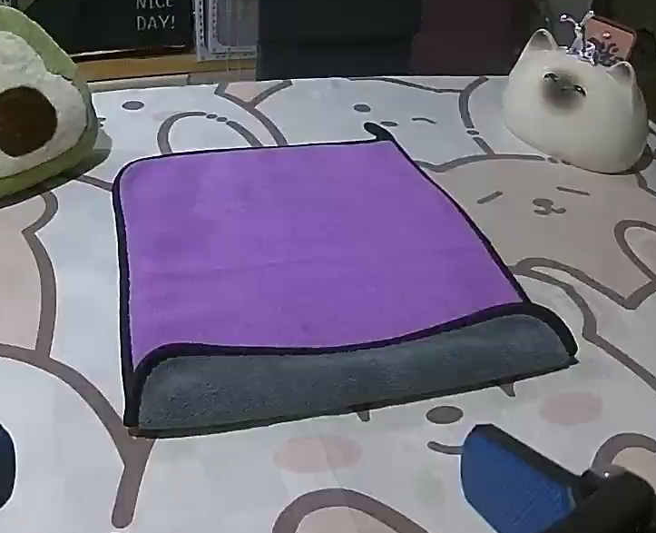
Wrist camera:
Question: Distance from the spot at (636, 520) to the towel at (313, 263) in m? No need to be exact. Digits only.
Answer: 0.43

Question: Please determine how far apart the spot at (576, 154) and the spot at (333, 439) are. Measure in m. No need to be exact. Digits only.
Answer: 0.46

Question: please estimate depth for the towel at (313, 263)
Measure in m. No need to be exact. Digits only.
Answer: 0.51

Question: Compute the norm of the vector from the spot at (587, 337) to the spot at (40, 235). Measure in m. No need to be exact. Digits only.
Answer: 0.44

